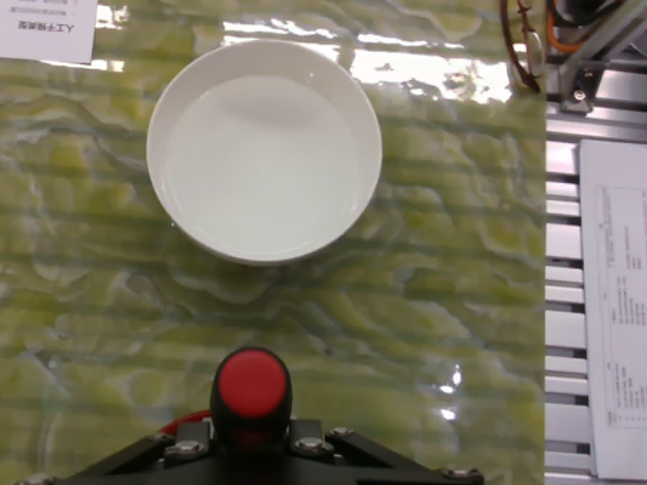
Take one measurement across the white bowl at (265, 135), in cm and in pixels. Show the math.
Physical size: about 18.3 cm
Opposite edges: (148, 153), (381, 153)
Apparent size = 381 - 148 = 233 px
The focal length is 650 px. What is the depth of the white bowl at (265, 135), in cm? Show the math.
Depth = focal length * physical size / apparent size = 650 * 18.3 / 233 = 51.1 cm
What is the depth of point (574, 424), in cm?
55.5
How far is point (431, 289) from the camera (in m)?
0.570
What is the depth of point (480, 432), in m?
0.547
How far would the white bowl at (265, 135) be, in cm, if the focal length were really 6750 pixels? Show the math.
Depth = focal length * physical size / apparent size = 6750 * 18.3 / 233 = 530.2 cm
